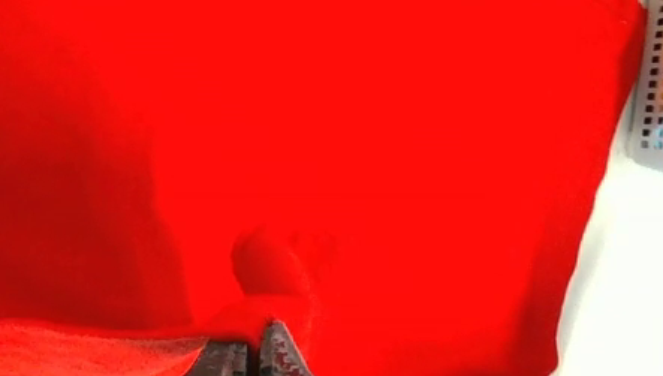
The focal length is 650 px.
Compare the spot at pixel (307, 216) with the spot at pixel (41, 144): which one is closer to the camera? The spot at pixel (41, 144)
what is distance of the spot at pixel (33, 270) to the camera 28.7 centimetres
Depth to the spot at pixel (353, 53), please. 41.0 centimetres
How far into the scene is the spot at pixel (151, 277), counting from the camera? 33.5 centimetres
